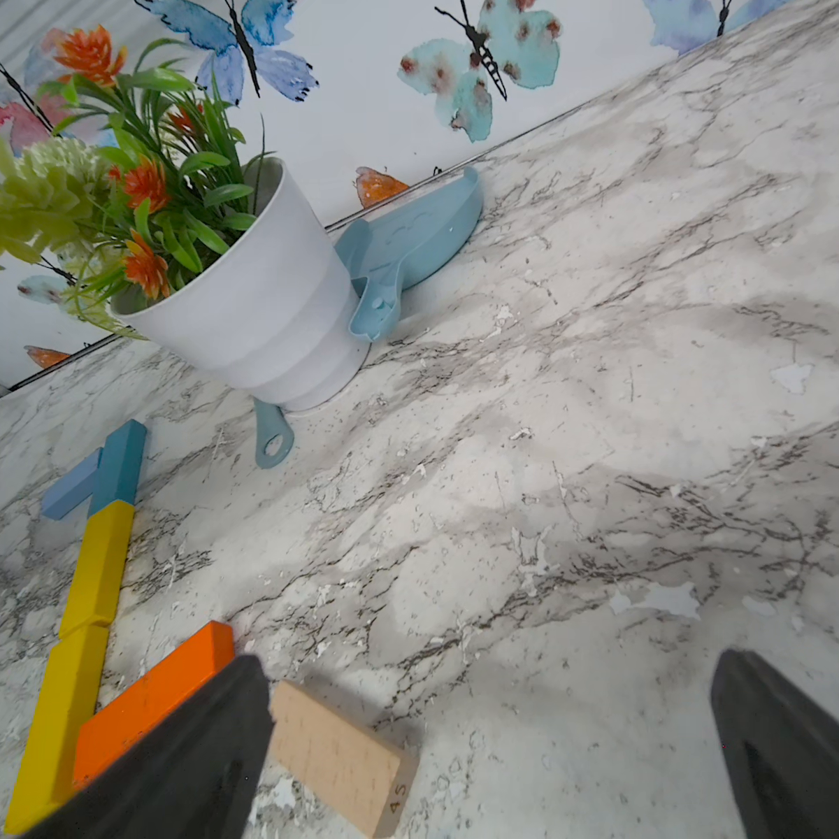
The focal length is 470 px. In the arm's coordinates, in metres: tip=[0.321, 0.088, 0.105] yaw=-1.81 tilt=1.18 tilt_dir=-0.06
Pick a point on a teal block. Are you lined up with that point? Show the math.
Teal block: pixel (119, 465)
Spot straight below the gripper: (593, 744)
Offset right in the picture ≈ -0.357 m
Offset up in the picture ≈ 0.186 m
Picture right, in the arm's axes = (cos(yaw), sin(yaw)) = (cos(-1.81), sin(-1.81)) = (-0.237, -0.972)
Picture up, in the arm's axes = (-sin(yaw), cos(yaw)) = (0.972, -0.237)
Move = offset right · picture right + offset up · picture up = -0.357 · (-0.237, -0.972) + 0.186 · (0.972, -0.237) = (0.265, 0.303) m
Target = tip + move = (0.321, 0.088) + (0.265, 0.303) = (0.586, 0.391) m
Length of the move = √(0.265² + 0.303²) = 0.403 m
Lined up (within 0.02 m)? 0.403 ≥ 0.02, so no
